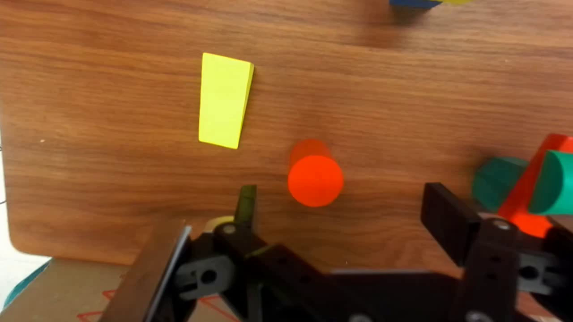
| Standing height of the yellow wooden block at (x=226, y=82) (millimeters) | 27 |
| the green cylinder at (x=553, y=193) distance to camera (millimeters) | 165 |
